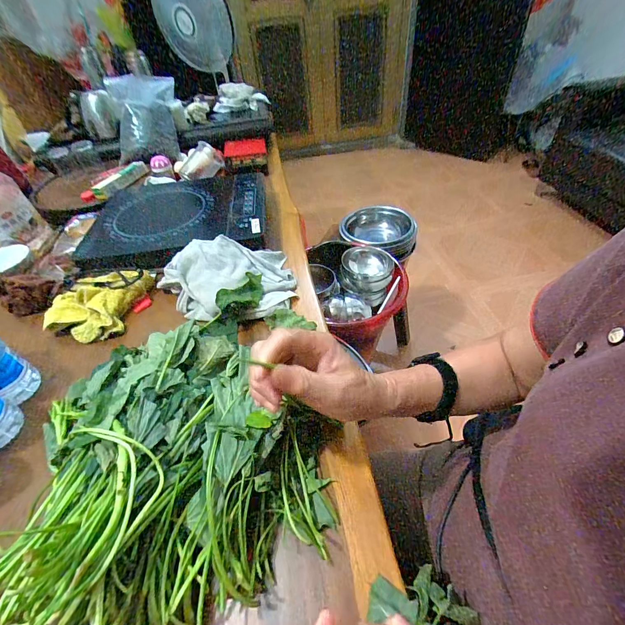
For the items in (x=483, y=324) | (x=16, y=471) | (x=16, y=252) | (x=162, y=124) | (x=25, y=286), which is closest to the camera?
(x=16, y=471)

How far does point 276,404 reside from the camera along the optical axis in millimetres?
256

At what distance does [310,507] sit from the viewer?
327mm

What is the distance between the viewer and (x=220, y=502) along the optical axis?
284mm

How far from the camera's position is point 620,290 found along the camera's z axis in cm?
22.0

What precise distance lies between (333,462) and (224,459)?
0.12 metres

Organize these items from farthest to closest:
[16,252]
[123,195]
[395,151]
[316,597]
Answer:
[395,151]
[123,195]
[16,252]
[316,597]

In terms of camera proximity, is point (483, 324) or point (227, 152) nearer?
point (227, 152)

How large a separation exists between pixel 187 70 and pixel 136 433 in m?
2.24

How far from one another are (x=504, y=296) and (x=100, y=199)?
1.63 m

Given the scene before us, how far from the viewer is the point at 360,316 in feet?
2.41

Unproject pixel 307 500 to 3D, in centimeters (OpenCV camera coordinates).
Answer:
(-0.5, 18.8, 32.8)

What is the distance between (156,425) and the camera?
1.030 ft

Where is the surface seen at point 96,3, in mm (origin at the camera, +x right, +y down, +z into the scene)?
(-1087, -1557, 1659)

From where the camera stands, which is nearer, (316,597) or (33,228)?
(316,597)

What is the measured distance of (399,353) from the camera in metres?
1.32

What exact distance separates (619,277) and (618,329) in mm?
35

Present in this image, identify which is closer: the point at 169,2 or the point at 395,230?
the point at 395,230

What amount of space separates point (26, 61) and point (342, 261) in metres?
1.70

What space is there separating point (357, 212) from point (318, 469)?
2.881ft

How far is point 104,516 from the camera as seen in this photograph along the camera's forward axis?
0.813 ft

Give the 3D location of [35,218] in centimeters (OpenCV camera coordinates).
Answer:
(-58.8, -20.1, 69.8)

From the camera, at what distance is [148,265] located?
621 millimetres
